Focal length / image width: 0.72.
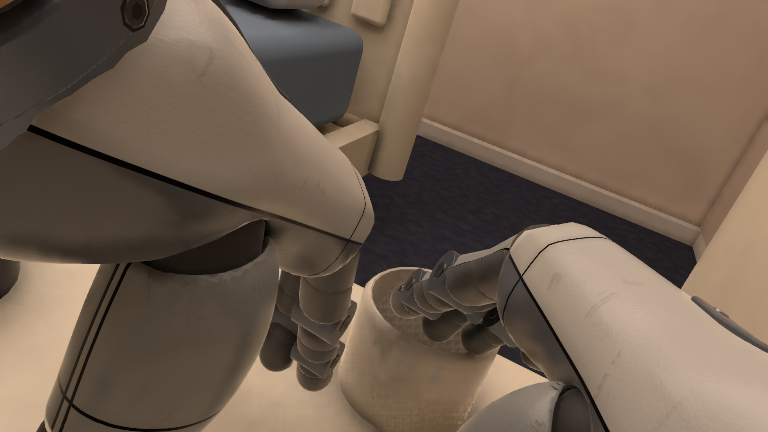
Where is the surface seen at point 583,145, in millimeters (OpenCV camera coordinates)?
(1074, -380, 2984)

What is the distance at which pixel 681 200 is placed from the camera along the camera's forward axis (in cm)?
288.2

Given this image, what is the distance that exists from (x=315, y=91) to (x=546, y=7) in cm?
174.4

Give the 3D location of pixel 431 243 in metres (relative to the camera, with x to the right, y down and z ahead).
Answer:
(0.179, 0.104, 2.086)

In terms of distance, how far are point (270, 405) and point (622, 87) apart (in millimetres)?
2971

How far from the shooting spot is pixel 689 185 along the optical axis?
9.334 feet

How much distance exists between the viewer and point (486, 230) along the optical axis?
2330mm

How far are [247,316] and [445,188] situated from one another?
2558 mm

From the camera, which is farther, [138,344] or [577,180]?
[577,180]

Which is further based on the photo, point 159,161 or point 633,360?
point 633,360

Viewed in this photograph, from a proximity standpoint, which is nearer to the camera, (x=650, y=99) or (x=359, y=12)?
(x=359, y=12)

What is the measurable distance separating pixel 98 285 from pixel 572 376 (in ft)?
0.263

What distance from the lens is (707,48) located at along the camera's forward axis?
2630 millimetres

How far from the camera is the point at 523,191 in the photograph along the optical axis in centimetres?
289.6

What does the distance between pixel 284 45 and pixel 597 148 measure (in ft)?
6.860

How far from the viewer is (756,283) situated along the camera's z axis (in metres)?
0.796

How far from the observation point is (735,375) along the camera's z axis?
0.076 m

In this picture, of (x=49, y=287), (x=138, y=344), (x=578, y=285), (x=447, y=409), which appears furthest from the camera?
(x=49, y=287)

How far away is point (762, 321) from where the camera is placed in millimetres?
727

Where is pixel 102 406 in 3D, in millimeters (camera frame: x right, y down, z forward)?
(-44, 30, 87)

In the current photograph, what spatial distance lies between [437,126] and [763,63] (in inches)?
62.64

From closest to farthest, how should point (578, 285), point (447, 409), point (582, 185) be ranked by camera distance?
point (578, 285)
point (447, 409)
point (582, 185)

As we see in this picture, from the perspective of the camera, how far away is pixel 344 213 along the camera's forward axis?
0.119 metres
